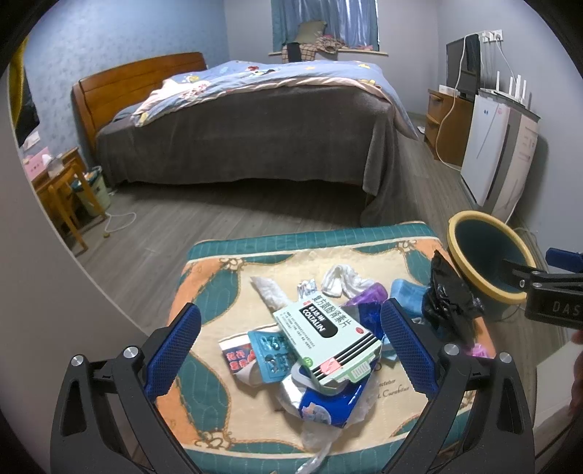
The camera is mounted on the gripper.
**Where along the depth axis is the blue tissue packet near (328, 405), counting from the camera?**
From where the picture was taken, the blue tissue packet near (328, 405) is about 165 mm away.

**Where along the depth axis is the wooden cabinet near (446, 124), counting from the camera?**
From where the picture was taken, the wooden cabinet near (446, 124) is about 1073 mm away.

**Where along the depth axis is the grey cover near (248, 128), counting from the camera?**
From where the picture was taken, the grey cover near (248, 128) is about 758 mm away.

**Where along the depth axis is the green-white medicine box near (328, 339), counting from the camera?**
From where the picture was taken, the green-white medicine box near (328, 339) is about 212 mm away.

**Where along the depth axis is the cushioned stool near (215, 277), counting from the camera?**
From where the picture was taken, the cushioned stool near (215, 277) is about 377 mm away.

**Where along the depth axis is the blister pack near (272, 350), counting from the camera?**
From where the picture was taken, the blister pack near (272, 350) is about 235 mm away.

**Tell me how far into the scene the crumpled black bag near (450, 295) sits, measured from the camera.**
The range from the camera to the crumpled black bag near (450, 295) is 232 mm.

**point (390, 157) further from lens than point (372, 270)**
yes

